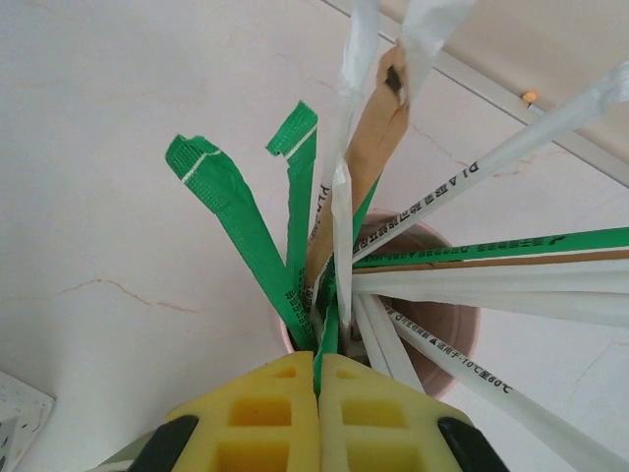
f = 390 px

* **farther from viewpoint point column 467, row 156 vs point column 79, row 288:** point column 467, row 156
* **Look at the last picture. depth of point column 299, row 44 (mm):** 326
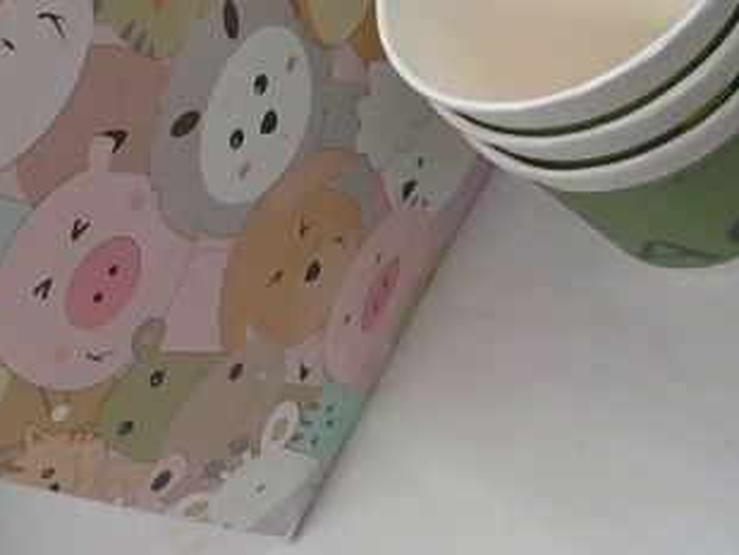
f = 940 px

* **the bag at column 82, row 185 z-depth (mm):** 226
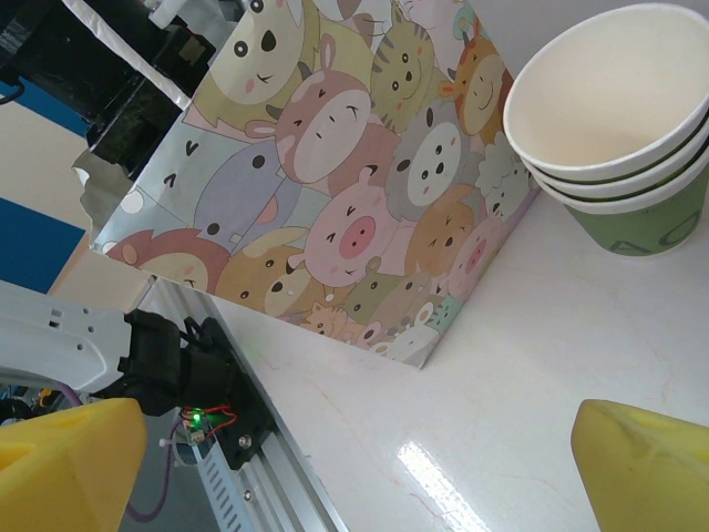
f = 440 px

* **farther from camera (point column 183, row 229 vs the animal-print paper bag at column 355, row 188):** animal-print paper bag at column 355, row 188
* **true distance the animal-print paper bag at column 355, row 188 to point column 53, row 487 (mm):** 182
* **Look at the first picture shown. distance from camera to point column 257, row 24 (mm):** 323
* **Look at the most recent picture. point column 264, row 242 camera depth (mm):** 213
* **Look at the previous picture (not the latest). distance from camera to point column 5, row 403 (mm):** 237
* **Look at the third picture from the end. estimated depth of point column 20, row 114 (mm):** 278
